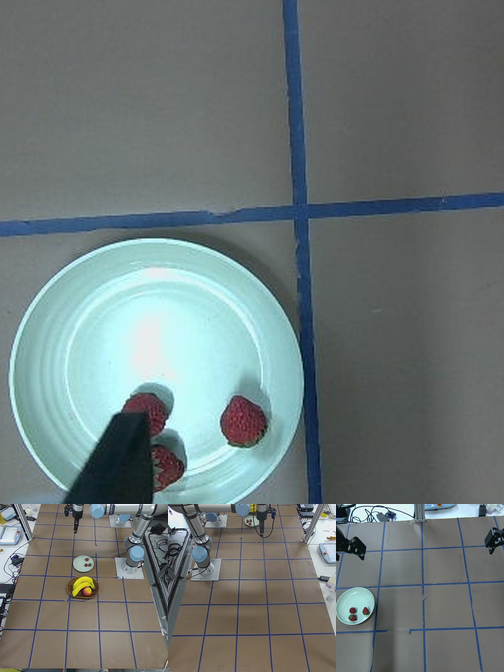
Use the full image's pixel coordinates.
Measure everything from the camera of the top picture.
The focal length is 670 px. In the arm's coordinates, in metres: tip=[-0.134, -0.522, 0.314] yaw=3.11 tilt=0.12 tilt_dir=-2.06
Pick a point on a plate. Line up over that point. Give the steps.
Plate: at (162, 327)
Going straight down, the gripper lands at: (304, 279)
Offset right in the picture ≈ -0.099 m
Offset up in the picture ≈ -0.032 m
Picture right, in the arm's axes = (cos(yaw), sin(yaw)) = (cos(3.11), sin(3.11)) = (-1.000, 0.032)
Picture up, in the arm's axes = (-sin(yaw), cos(yaw)) = (-0.032, -1.000)
Move = offset right × picture right + offset up × picture up = -0.099 × (-1.000, 0.032) + (-0.032) × (-0.032, -1.000) = (0.100, 0.029) m
Goal = tip + move = (-0.134, -0.522) + (0.100, 0.029) = (-0.034, -0.493) m
Length of the move = √(0.100² + 0.029²) = 0.104 m
Already lined up (within 0.02 m)? 0.104 ≥ 0.02, so no
